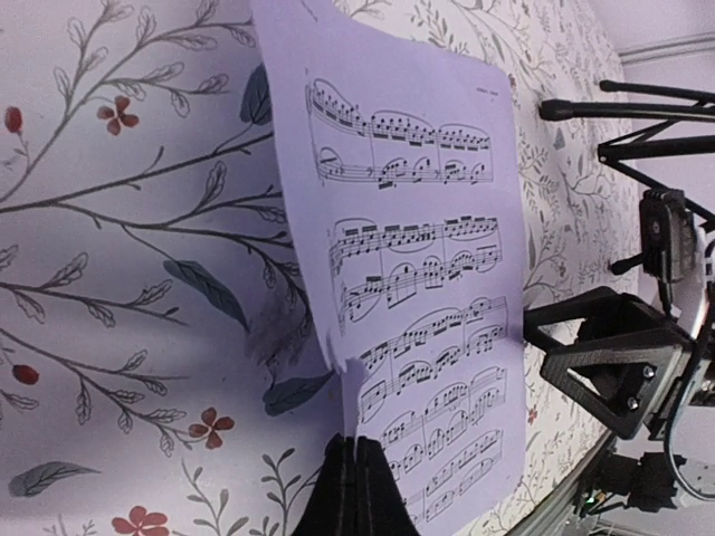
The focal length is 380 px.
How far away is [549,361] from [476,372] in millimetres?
44

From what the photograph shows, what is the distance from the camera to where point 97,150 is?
0.293ft

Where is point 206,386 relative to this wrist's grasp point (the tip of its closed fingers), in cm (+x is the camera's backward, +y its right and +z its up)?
(-1.8, -4.8, 1.2)

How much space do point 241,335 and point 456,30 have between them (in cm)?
20.6

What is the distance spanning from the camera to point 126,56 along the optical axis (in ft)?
0.300

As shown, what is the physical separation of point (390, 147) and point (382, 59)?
4.3 cm

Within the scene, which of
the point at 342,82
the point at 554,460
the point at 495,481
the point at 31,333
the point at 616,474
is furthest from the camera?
the point at 616,474

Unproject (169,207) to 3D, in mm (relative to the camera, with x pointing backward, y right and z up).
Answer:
(-105, -56, 17)

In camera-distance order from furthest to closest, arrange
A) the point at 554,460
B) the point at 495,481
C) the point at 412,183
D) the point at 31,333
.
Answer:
the point at 554,460, the point at 495,481, the point at 412,183, the point at 31,333

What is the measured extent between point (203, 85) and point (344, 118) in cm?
5.8

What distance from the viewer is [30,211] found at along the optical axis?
7.8 cm

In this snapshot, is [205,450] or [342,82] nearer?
[205,450]

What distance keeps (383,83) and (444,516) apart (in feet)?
0.803

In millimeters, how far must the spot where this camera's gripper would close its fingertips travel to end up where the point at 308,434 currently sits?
49

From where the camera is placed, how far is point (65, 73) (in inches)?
3.15

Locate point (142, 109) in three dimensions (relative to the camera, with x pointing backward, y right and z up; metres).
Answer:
(-0.097, -0.064, 0.046)

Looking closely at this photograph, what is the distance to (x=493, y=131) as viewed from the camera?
215mm

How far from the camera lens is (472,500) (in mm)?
216

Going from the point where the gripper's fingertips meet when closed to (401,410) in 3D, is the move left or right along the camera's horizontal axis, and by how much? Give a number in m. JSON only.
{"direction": "right", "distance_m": 0.022}

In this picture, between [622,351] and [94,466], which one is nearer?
[94,466]

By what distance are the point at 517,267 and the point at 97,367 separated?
0.233 meters

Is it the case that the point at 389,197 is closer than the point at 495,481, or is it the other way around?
the point at 389,197

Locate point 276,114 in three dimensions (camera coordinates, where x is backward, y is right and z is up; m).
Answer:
(-0.122, -0.027, 0.051)

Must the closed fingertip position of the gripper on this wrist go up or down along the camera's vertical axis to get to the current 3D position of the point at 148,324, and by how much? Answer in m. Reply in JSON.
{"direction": "up", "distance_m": 0.034}

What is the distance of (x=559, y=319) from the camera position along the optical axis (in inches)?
8.94

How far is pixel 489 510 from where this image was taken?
23.7 cm

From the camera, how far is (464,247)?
19.5 centimetres
